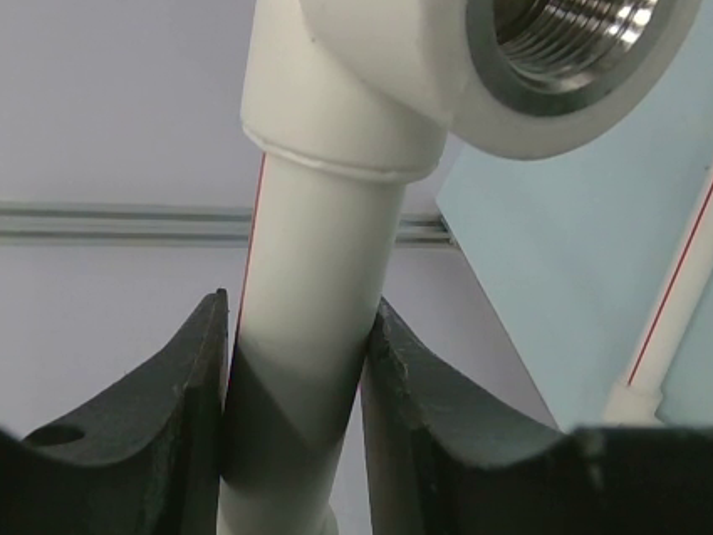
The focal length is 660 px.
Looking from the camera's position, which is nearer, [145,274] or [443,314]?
[145,274]

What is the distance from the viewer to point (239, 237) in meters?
0.702

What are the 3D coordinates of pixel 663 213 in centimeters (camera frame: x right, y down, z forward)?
(23.1, -4.1, 50.8)

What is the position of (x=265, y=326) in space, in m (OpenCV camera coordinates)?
(-0.016, 0.010, 0.115)

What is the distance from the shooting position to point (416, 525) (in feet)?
0.225

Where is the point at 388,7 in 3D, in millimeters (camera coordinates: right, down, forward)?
(4, -31, 76)

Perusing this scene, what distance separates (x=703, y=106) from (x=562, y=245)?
0.564 ft

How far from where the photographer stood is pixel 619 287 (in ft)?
1.799

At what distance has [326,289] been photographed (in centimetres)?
11.1

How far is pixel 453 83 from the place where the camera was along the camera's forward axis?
7.7 centimetres

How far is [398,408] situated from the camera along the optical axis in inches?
3.41

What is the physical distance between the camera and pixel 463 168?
0.740m

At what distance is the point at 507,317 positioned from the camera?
2.224 ft

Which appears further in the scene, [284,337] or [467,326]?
[467,326]

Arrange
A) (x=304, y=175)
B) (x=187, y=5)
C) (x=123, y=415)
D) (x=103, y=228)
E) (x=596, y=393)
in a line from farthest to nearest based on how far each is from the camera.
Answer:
1. (x=103, y=228)
2. (x=596, y=393)
3. (x=187, y=5)
4. (x=304, y=175)
5. (x=123, y=415)

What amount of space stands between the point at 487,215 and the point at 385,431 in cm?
62.8

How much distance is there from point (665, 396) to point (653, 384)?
0.053ft

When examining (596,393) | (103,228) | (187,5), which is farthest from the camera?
(103,228)

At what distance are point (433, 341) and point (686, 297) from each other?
28.8 centimetres

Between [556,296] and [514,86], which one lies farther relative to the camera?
[556,296]

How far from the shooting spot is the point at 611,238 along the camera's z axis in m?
0.554

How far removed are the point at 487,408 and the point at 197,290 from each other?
1.956 ft

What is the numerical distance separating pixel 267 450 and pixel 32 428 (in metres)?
0.460
